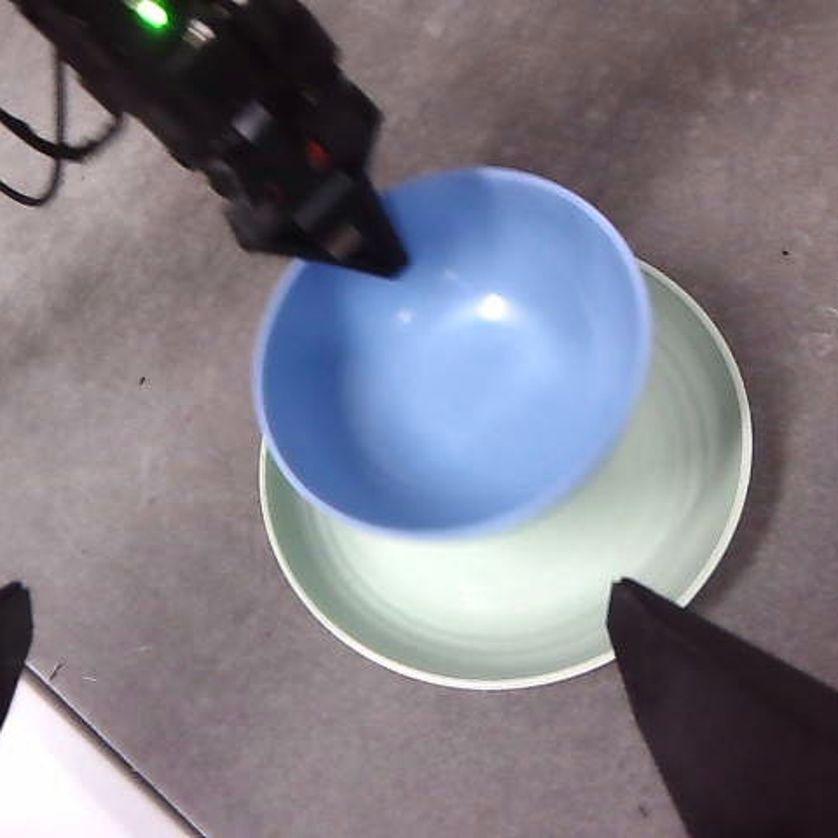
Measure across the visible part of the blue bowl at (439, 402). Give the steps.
Physical size ~ 14.1 cm
Edge pixels: (292, 481), (621, 238)
Size in the image = sqrt((621 - 292)**2 + (481 - 238)**2) = 409 px
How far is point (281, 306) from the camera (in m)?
0.307
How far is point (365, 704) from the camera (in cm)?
32.2
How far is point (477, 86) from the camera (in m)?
0.431
